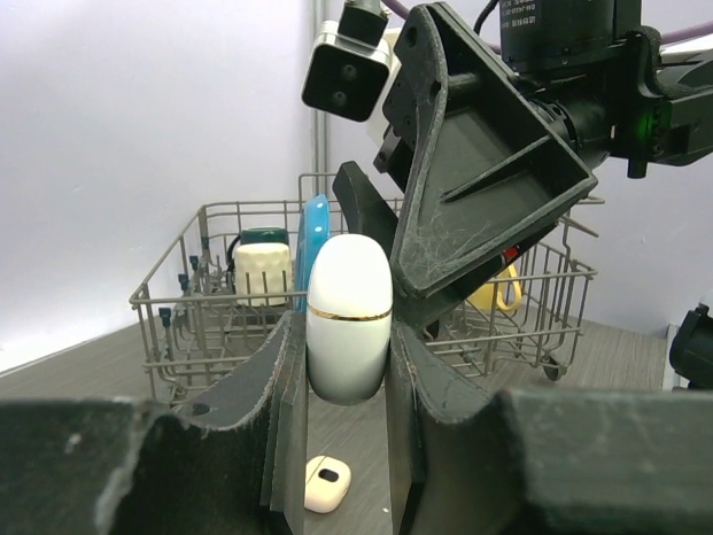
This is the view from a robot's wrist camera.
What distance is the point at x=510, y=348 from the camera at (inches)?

~25.0 inches

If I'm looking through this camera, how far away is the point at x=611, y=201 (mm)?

~703 millimetres

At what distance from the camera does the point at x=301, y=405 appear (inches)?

~4.3 inches

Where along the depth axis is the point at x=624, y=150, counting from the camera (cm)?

~25.8 centimetres

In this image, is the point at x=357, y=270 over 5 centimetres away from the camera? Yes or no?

Yes

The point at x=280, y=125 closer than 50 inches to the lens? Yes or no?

Yes

